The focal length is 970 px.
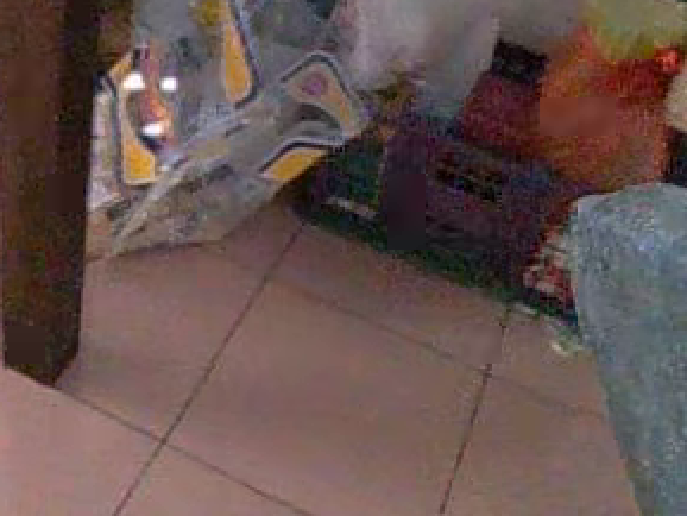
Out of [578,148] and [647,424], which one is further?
[578,148]

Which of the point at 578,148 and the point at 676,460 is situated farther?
the point at 578,148

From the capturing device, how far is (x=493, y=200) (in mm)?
1143

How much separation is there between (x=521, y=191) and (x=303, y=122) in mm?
273

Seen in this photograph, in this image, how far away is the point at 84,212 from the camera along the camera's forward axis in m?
0.864

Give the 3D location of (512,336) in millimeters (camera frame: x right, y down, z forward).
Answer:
(188, 87, 1157)

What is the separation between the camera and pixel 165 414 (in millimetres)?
977

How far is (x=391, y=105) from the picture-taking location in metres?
1.134

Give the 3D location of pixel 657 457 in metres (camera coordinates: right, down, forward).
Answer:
(0.027, 0.017, 0.090)

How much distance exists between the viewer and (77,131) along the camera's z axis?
78.0 centimetres

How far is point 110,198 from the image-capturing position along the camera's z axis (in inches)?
41.74

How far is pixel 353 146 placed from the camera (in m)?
1.164

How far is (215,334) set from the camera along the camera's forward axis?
1.060 metres

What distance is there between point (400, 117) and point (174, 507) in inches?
19.71

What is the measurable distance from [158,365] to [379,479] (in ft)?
0.821

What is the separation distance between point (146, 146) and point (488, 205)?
0.399m

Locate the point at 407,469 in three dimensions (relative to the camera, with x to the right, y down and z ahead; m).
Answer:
(0.060, 0.208, 1.002)

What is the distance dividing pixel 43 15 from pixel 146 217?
411 millimetres

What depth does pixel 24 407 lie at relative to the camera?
3.090 ft

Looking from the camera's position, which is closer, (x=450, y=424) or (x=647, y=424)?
(x=647, y=424)

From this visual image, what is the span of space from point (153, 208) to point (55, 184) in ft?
0.870
